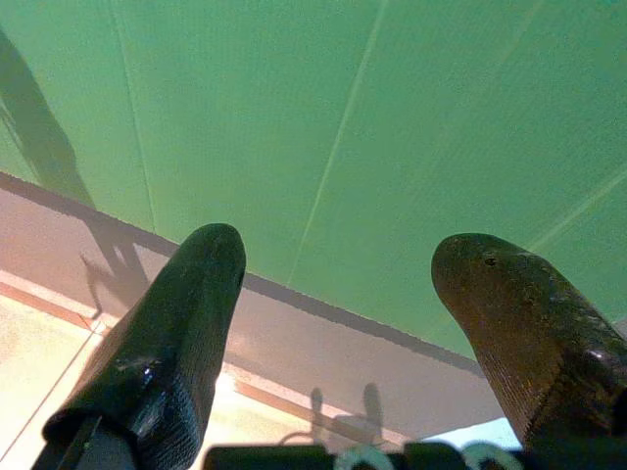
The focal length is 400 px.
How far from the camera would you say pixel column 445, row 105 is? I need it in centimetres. 15 centimetres
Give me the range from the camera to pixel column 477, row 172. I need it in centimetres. 17 centimetres
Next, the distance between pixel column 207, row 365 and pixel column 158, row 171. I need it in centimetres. 20 centimetres
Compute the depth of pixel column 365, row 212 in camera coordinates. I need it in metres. 0.21 metres
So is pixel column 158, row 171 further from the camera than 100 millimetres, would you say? yes
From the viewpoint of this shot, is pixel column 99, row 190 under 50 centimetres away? yes
